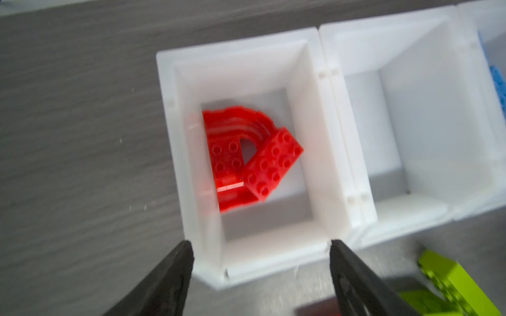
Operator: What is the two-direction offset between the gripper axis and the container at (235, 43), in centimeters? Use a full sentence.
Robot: To line the gripper up with the container at (235, 43) in its own frame, it should move 1.6 cm to the left and 9.5 cm up.
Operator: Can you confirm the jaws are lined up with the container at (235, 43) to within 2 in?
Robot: No.
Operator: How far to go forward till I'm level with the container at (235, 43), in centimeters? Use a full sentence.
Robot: Counting only the direction the gripper points, the container at (235, 43) is ahead of the jaw tips by 8.4 cm.
